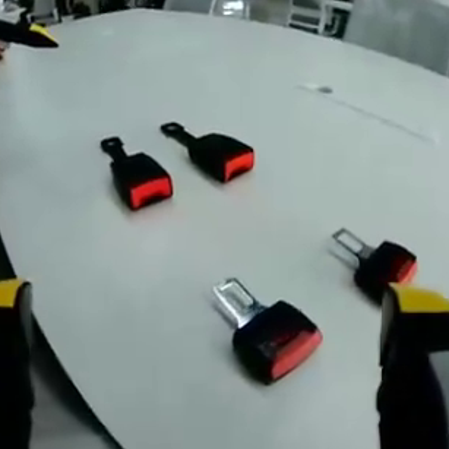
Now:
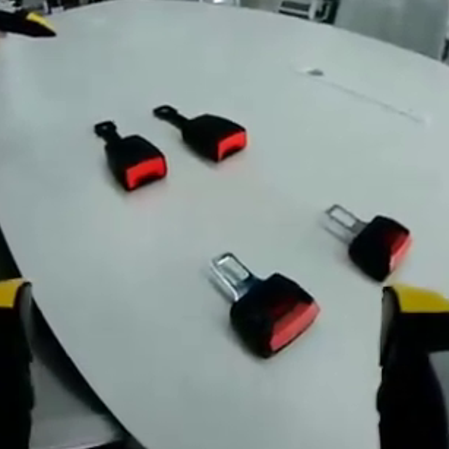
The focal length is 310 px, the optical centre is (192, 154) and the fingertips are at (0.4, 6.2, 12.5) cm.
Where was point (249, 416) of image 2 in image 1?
[247, 441]
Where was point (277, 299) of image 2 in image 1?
[280, 326]
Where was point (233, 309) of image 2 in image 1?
[236, 335]
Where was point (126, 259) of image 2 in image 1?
[129, 281]
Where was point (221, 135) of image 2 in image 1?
[229, 155]
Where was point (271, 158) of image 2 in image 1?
[278, 179]
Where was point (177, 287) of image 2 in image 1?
[180, 312]
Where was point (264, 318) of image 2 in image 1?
[267, 346]
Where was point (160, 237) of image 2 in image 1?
[164, 260]
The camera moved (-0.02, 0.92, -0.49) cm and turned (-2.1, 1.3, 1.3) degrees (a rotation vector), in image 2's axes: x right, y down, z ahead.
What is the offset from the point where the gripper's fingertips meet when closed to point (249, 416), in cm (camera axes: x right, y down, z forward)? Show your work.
In image 1: (247, 441)
Lens distortion: too large to triangulate
Depth ≈ 14.0 cm
Right of the camera ≈ 3.6 cm
Down from the camera ≈ 16.4 cm
From the fingertips = (right, down, depth) − fingertips = (3.6, 16.4, 14.0) − (0.4, 6.2, 12.5) = (3.2, 10.2, 1.5) cm
Would closing now pinch that exact spot? no
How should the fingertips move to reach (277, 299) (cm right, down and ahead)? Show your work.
In image 1: (280, 326)
Lens distortion: too large to triangulate
Depth ≈ 18.4 cm
Right of the camera ≈ 5.6 cm
Down from the camera ≈ 9.6 cm
From the fingertips = (right, down, depth) − fingertips = (5.6, 9.6, 18.4) − (0.4, 6.2, 12.5) = (5.2, 3.4, 5.9) cm
Would closing now pinch that exact spot? no
